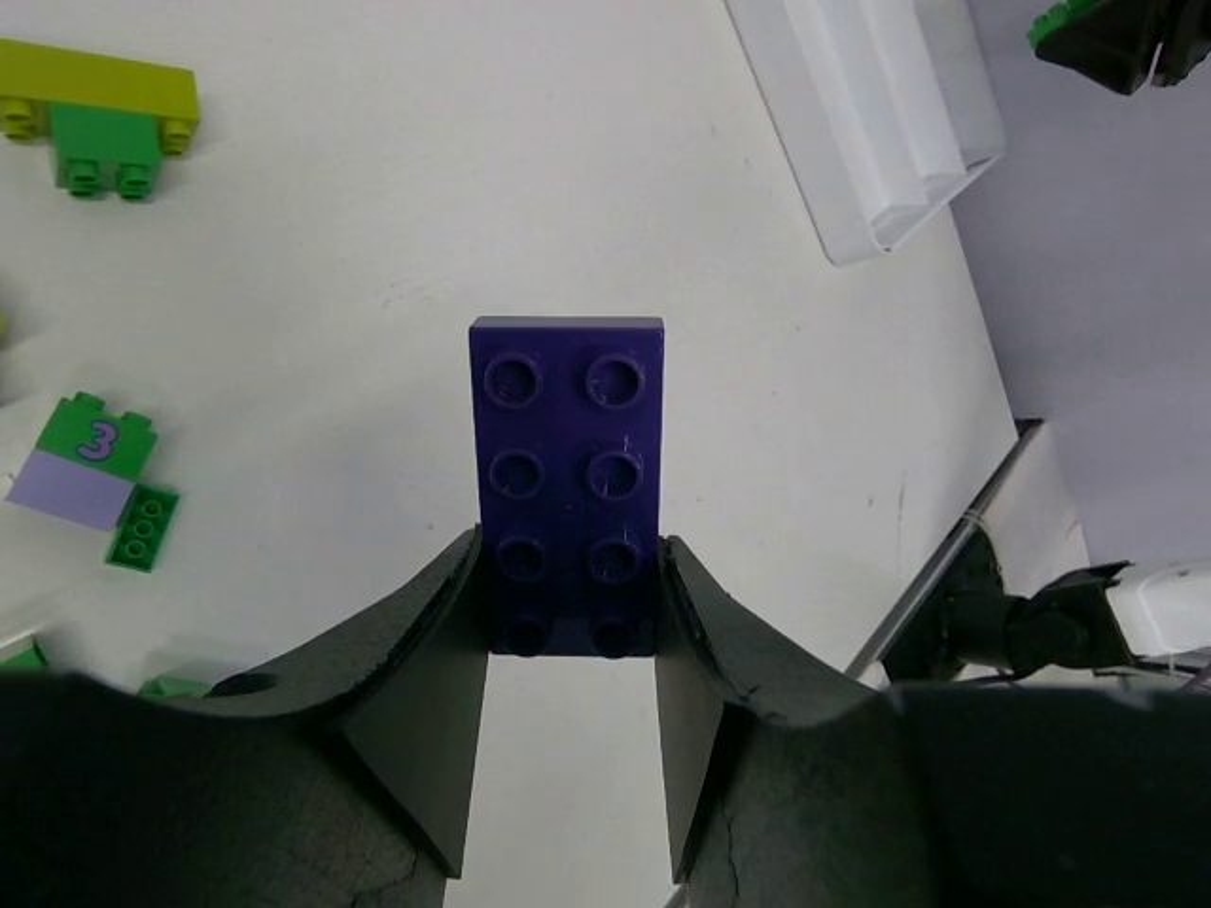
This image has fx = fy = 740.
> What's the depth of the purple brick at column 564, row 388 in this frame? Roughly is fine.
12 cm
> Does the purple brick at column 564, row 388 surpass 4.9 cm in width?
No
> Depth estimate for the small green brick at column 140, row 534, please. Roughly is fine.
28 cm
